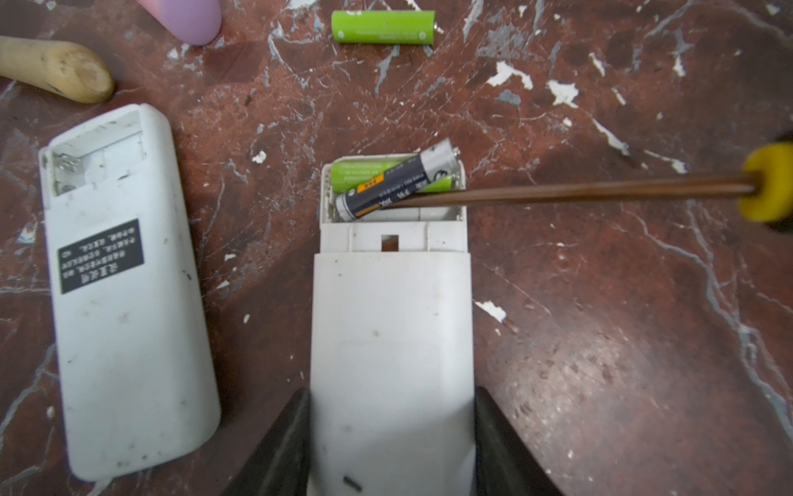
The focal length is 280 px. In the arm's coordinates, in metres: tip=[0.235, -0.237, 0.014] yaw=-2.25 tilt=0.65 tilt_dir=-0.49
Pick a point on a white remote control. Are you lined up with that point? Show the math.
White remote control: pixel (390, 327)
Spot straight below the gripper: (392, 408)
Error right in the image ≈ 0.001 m
Error up in the image ≈ 0.025 m
Image right, in the arm's axes = (cos(yaw), sin(yaw)) = (cos(-2.25), sin(-2.25)) = (-0.628, -0.778)
Image up, in the arm's axes = (-sin(yaw), cos(yaw)) = (0.778, -0.628)
Move = error right × image right + error up × image up = 0.001 × (-0.628, -0.778) + 0.025 × (0.778, -0.628) = (0.019, -0.016) m
New position = tip + move = (0.235, -0.237) + (0.019, -0.016) = (0.254, -0.253) m
Distance to move = √(0.019² + (-0.016)²) = 0.025 m
Lined up (within 0.02 m)? 0.025 ≥ 0.02, so no
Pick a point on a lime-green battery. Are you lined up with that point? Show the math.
Lime-green battery: pixel (358, 172)
Spot straight below the gripper: (392, 408)
Error right in the image ≈ -0.010 m
Error up in the image ≈ 0.075 m
Image right, in the arm's axes = (cos(yaw), sin(yaw)) = (cos(-2.25), sin(-2.25)) = (-0.628, -0.778)
Image up, in the arm's axes = (-sin(yaw), cos(yaw)) = (0.778, -0.628)
Move = error right × image right + error up × image up = -0.010 × (-0.628, -0.778) + 0.075 × (0.778, -0.628) = (0.065, -0.039) m
New position = tip + move = (0.235, -0.237) + (0.065, -0.039) = (0.300, -0.276) m
Distance to move = √(0.065² + (-0.039)²) = 0.076 m
Lined up (within 0.02 m)? 0.076 ≥ 0.02, so no
